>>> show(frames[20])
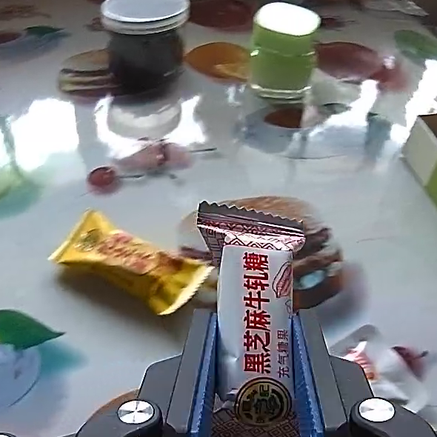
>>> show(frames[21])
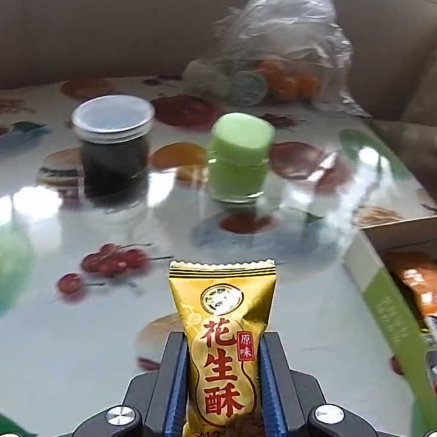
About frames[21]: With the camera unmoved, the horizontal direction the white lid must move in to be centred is right.
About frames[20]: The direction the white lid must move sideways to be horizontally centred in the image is right.
